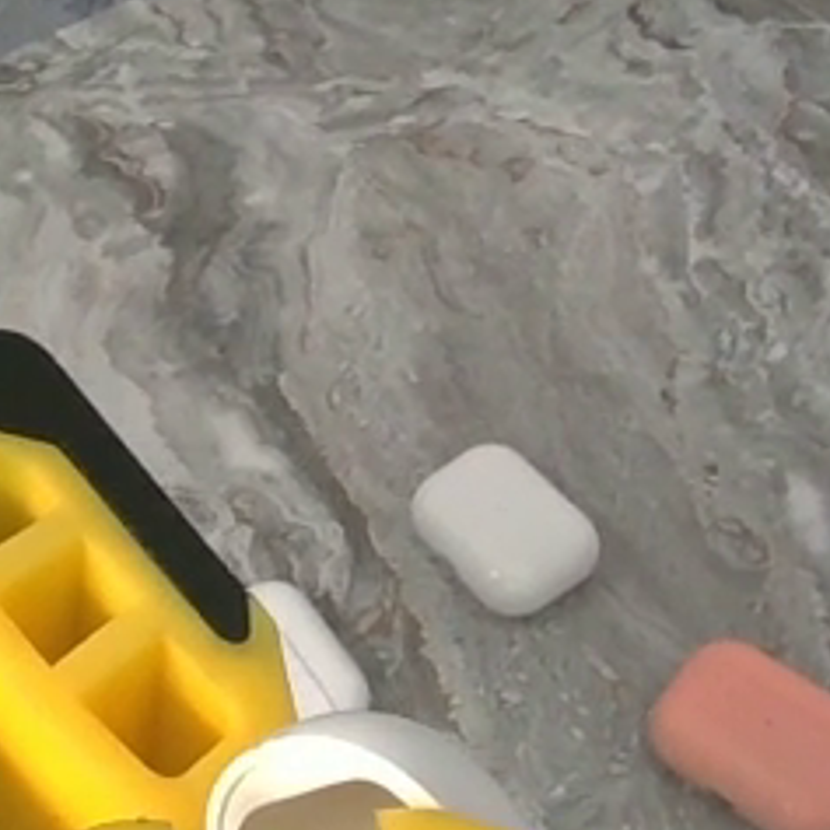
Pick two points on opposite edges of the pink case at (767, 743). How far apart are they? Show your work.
Physical size ≈ 4.2 cm
Edges: (730, 801), (809, 681)
Apparent size = √((809 - 730)² + (801 - 681)²) = 144 px
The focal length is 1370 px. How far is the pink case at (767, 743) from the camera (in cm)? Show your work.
Distance = focal length · physical size / apparent size = 1370 · 4.2 / 144 = 40.0 cm
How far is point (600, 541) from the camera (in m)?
0.453
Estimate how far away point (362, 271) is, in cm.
55.6
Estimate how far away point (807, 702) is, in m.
0.384
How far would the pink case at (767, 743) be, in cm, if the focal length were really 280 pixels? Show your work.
Distance = focal length · physical size / apparent size = 280 · 4.2 / 144 = 8.2 cm
